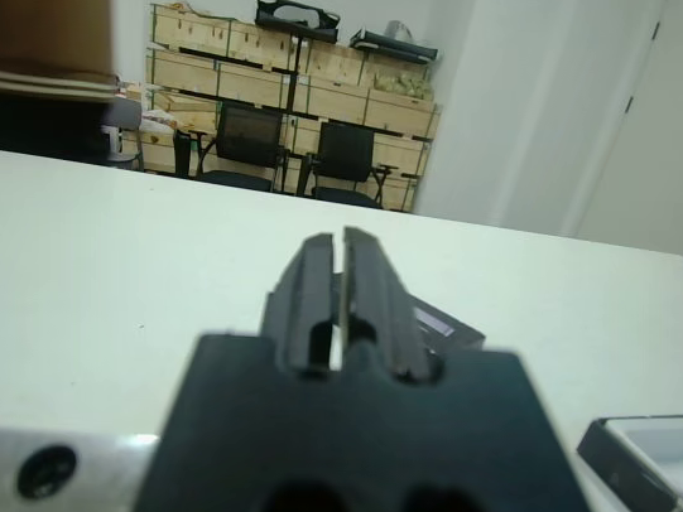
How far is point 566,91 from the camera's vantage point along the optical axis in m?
2.561

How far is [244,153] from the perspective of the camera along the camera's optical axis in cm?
268.1

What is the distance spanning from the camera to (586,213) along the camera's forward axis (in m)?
2.622

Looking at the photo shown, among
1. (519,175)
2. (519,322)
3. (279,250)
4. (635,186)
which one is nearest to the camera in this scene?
(519,322)

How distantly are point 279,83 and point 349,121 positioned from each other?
1.953 ft

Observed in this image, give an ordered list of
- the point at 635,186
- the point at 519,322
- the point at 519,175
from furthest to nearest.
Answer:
the point at 519,175 > the point at 635,186 > the point at 519,322

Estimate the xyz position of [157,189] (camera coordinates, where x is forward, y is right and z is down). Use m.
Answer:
(0.570, -0.281, -0.101)

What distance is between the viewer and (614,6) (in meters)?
2.404

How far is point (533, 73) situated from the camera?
100.87 inches

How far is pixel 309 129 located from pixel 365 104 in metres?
0.481

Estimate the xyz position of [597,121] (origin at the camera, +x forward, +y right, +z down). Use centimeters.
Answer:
(257.7, 174.2, -91.4)

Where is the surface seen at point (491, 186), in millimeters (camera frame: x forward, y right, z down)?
(2777, 1105, -514)

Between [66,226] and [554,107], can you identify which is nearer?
[66,226]

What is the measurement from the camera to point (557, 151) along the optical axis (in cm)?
266.1

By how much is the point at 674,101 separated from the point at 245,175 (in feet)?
8.539

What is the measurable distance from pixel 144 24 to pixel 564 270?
3.203 meters

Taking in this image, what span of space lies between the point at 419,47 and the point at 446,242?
287.9cm

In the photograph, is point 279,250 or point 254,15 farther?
point 254,15

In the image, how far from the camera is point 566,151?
8.699 feet

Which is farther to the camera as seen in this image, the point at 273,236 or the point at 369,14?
the point at 369,14

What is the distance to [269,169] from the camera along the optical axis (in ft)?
9.120

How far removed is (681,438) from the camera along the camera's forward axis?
185mm

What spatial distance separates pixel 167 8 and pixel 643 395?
3.342 m
